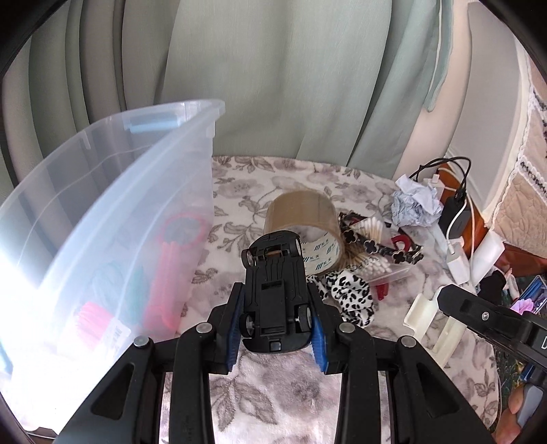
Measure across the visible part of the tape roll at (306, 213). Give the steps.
Actual size ≈ 9.2 cm
Opposite edges: (277, 197), (340, 259)
Size in the image = √((340 - 277)² + (259 - 197)²) = 88 px
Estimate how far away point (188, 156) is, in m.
0.14
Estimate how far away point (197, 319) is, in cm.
19.2
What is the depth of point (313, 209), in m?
0.19
